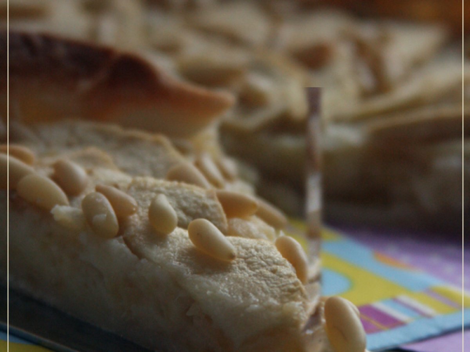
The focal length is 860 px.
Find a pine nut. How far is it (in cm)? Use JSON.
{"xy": [41, 191], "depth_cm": 19.1}
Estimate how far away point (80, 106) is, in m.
0.248
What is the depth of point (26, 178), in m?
0.193
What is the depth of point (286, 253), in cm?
17.9
